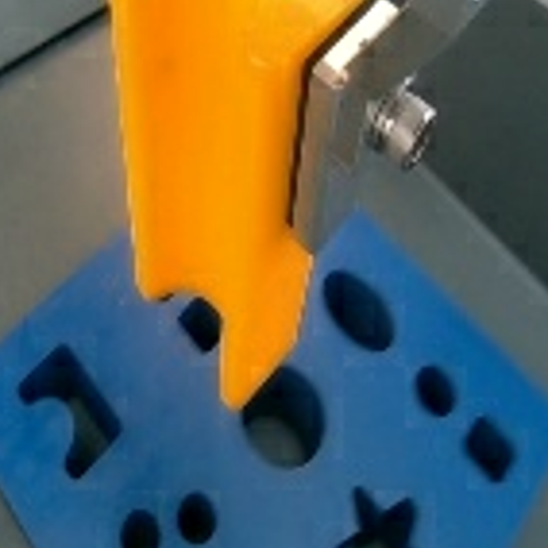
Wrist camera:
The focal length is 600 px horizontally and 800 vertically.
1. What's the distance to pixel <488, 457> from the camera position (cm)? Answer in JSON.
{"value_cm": 33.7}
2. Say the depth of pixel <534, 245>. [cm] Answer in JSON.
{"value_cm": 42.7}
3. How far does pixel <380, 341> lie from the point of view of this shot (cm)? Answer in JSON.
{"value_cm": 36.1}
